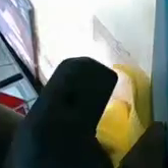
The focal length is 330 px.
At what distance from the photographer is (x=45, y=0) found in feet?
1.384

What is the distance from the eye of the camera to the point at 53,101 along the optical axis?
6.06 inches

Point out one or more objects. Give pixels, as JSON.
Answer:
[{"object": "yellow cloth", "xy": [126, 111]}]

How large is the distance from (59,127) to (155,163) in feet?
0.260

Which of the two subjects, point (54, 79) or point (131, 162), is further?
point (54, 79)

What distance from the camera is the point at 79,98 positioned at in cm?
15.7

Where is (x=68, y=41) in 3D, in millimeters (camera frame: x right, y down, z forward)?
(-17, -52, 414)

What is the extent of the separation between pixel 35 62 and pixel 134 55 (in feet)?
1.236

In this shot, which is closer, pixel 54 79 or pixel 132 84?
pixel 54 79

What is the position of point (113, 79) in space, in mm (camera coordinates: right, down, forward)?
(15, -2, 168)

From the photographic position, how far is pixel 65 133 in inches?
5.80

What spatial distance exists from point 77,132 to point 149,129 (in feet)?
0.187

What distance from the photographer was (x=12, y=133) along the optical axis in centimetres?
20.7

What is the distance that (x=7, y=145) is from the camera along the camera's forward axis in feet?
0.664

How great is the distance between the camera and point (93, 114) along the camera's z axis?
0.511ft

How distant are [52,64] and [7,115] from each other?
0.324m

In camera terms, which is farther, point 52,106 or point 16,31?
point 16,31

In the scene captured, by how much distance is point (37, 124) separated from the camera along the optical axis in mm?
148
